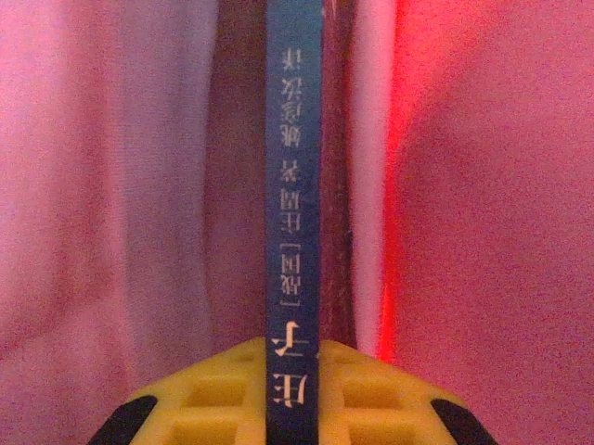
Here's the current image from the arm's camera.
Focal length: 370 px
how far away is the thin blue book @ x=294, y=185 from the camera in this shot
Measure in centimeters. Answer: The depth is 5.5 cm.
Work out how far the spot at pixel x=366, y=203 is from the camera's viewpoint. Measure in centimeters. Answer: It's roughly 11.6 cm from the lens.
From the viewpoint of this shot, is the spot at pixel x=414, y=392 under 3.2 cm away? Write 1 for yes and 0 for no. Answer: 0
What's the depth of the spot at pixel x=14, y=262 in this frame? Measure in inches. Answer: It's roughly 3.8 in from the lens.
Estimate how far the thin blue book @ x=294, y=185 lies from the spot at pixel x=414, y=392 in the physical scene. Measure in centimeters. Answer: About 4.4 cm, straight-line.
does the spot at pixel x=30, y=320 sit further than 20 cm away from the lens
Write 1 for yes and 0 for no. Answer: 0
